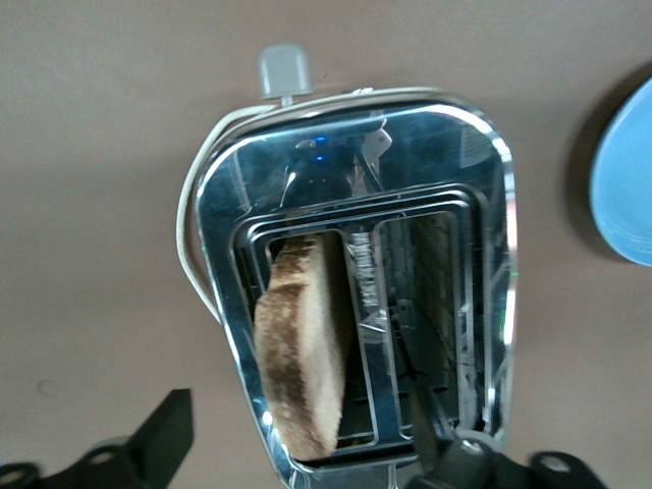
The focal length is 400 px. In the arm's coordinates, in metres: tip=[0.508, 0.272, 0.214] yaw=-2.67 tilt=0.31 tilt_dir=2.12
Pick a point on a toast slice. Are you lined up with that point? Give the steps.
Toast slice: at (302, 347)
Where the gripper would land: (304, 398)
Error right in the picture ≈ 0.000 m
Error up in the picture ≈ 0.020 m
Picture right, in the arm's axes = (cos(yaw), sin(yaw)) = (cos(-2.67), sin(-2.67)) = (-0.891, -0.454)
Picture up, in the arm's axes = (-sin(yaw), cos(yaw)) = (0.454, -0.891)
Move = error right × picture right + error up × picture up = 0.000 × (-0.891, -0.454) + 0.020 × (0.454, -0.891) = (0.009, -0.018) m
Target = tip + move = (0.508, 0.272) + (0.009, -0.018) = (0.517, 0.254) m
Length of the move = √(0.009² + (-0.018)²) = 0.02012 m
Lined up (within 0.02 m)? 0.02012 ≥ 0.02, so no
